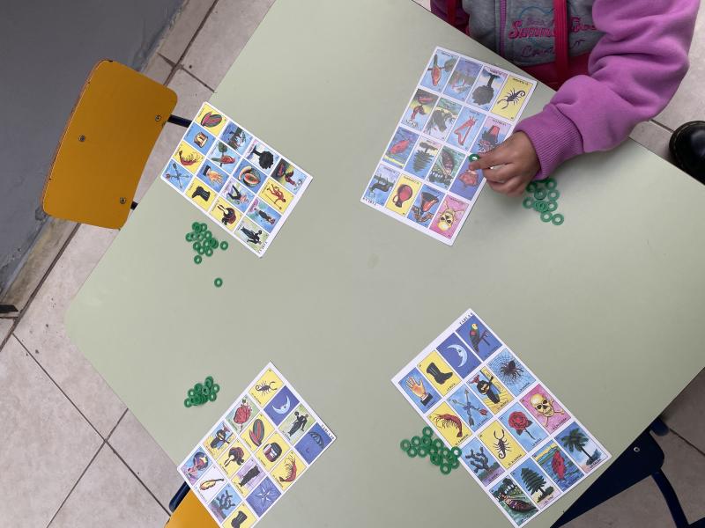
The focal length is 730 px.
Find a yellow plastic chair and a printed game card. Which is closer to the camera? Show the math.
Yellow plastic chair: at (107, 146), depth ≈ 131.4 cm
Printed game card: at (445, 143), depth ≈ 107.9 cm
Compare the depths: 107.9 < 131.4
Closer to the camera: printed game card
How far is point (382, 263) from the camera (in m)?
1.102
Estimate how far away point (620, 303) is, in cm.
99.5
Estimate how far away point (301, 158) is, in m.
1.154
